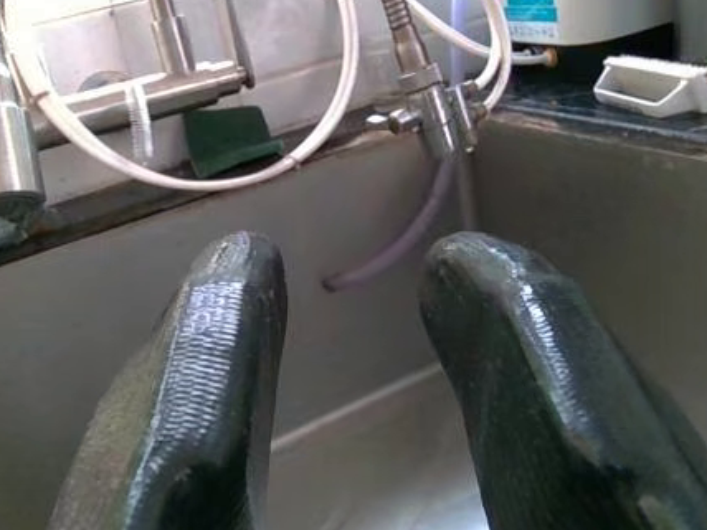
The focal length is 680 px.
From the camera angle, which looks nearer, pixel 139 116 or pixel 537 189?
pixel 139 116

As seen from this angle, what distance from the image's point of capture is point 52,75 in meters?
0.424

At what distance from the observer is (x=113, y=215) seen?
422 mm

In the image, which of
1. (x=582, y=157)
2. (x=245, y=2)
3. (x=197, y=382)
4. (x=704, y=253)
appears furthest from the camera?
(x=245, y=2)

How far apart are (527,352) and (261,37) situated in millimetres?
450

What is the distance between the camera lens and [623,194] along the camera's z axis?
1.279ft

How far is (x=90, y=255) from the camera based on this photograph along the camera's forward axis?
411 mm

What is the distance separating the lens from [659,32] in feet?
1.501

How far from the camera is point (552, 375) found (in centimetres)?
6.5

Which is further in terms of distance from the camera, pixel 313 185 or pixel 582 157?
pixel 313 185

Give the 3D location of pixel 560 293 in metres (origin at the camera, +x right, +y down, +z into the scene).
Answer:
(0.023, 0.003, 0.074)

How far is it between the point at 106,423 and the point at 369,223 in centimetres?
44.0

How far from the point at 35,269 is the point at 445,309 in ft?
1.211

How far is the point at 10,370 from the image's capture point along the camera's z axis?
411 mm

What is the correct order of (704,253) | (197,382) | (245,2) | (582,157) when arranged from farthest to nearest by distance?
1. (245,2)
2. (582,157)
3. (704,253)
4. (197,382)

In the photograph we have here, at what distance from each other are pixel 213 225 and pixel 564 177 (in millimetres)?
232

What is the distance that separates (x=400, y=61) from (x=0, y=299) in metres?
0.280

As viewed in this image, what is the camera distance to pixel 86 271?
41.4cm

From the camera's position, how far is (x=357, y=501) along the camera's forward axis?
462 mm

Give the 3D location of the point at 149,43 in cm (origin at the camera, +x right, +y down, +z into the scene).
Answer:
(-14.1, -15.3, 43.6)

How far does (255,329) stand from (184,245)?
1.255 ft

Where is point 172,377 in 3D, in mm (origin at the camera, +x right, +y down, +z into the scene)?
(-17, 10, 62)

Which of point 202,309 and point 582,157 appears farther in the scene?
point 582,157
